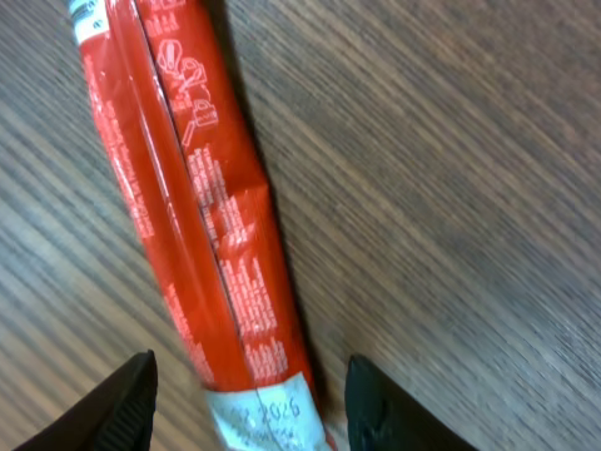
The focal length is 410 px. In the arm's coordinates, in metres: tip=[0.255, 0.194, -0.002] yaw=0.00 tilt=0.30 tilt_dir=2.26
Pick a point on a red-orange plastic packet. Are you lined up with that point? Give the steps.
Red-orange plastic packet: at (167, 113)
Where the gripper would land: (249, 373)
Offset right in the picture ≈ -0.018 m
Offset up in the picture ≈ 0.059 m
Picture right, in the arm's axes = (cos(yaw), sin(yaw)) = (cos(0.00), sin(0.00)) = (1.000, 0.000)
Picture up, in the arm's axes = (-sin(yaw), cos(yaw)) = (0.000, 1.000)
Move = offset right × picture right + offset up × picture up = -0.018 × (1.000, 0.000) + 0.059 × (0.000, 1.000) = (-0.018, 0.059) m
Target = tip + move = (0.255, 0.194) + (-0.018, 0.059) = (0.237, 0.253) m
Length of the move = √((-0.018)² + 0.059²) = 0.062 m
Lined up (within 0.02 m)? 0.062 ≥ 0.02, so no
